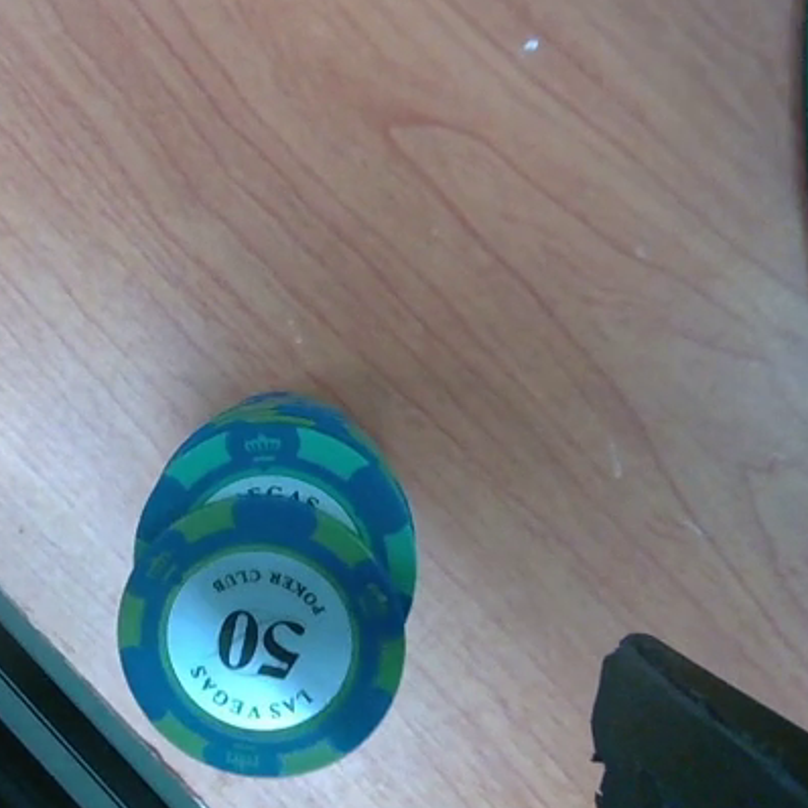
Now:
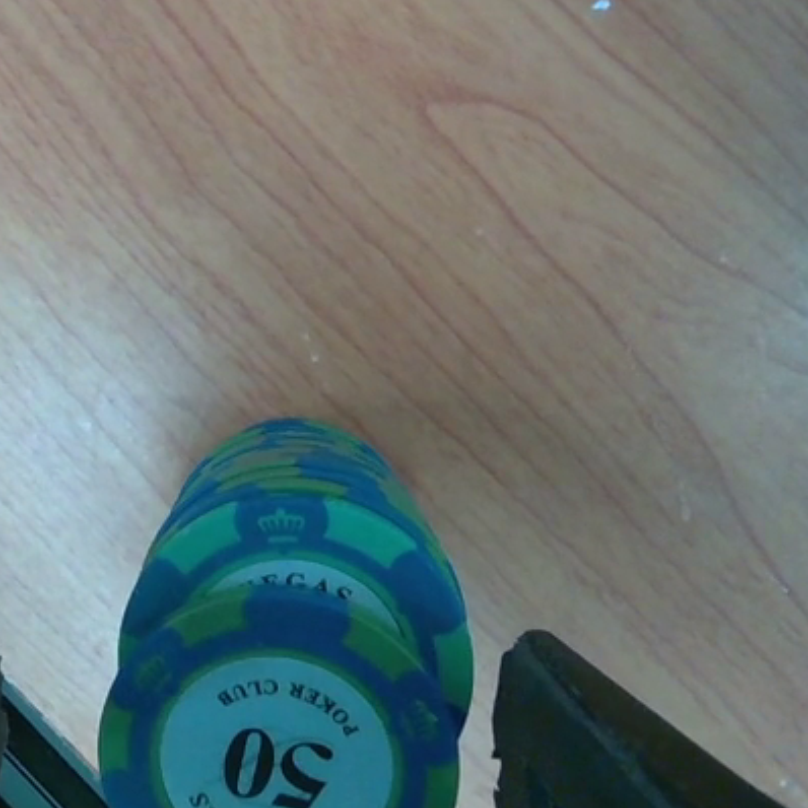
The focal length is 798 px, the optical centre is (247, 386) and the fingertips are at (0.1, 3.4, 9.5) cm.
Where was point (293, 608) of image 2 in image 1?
[272, 512]
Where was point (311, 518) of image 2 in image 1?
[286, 441]
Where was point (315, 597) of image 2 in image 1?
[290, 504]
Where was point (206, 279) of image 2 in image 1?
[206, 274]
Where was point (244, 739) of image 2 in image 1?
[234, 620]
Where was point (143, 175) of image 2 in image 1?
[153, 188]
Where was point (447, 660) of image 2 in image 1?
[395, 554]
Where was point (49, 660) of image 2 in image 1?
[71, 608]
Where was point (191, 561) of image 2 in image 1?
[192, 477]
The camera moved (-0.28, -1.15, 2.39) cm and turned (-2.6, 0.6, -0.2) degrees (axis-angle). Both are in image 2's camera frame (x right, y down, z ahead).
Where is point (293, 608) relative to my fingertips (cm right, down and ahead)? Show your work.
In image 1: (272, 512)
Lens distortion: small
Without the rotation = (272, 512) rotated by (2.6, -0.6, 0.2) degrees = (263, 475)
Disparity in y = 475 - 608 = -133 px
Pixels from centre = 475 - 386 = 89 px
Depth = (focal length * move down - pixels from centre * move ahead) / disparity = (798 * (-1.15) - 89 * 2.39) / (-133) = (-917.7 - 212.71) / (-133) = -1130.41 / (-133) = 8.5 cm
Right of the camera = (x - centre x) * depth / focal length = (293 - 247) * 8.5 / 798 = 0.5 cm
Down from the camera = (y - centre y) * depth / focal length = (608 - 386) * 8.5 / 798 = 2.4 cm
From the fingertips = (right, down, depth) - fingertips = (0.5, 2.4, 8.5) - (0.1, 3.4, 9.5) = (0.4, -1.0, -1.0) cm
Between the fingers? maybe
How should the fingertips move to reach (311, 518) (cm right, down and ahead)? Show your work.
In image 1: (286, 441)
Lens distortion: small
Without the rotation = (286, 441) rotated by (2.6, -0.6, 0.2) degrees = (277, 405)
Disparity in y = 405 - 518 = -113 px
Pixels from centre = 405 - 386 = 19 px
Depth = (focal length * move down - pixels from centre * move ahead) / disparity = (798 * (-1.15) - 19 * 2.39) / (-113) = (-917.7 - 45.41) / (-113) = -963.11 / (-113) = 8.5 cm
Right of the camera = (x - centre x) * depth / focal length = (311 - 247) * 8.5 / 798 = 0.7 cm
Down from the camera = (y - centre y) * depth / focal length = (518 - 386) * 8.5 / 798 = 1.4 cm
From the fingertips = (right, down, depth) - fingertips = (0.7, 1.4, 8.5) - (0.1, 3.4, 9.5) = (0.6, -2.0, -1.0) cm
Between the fingers? no
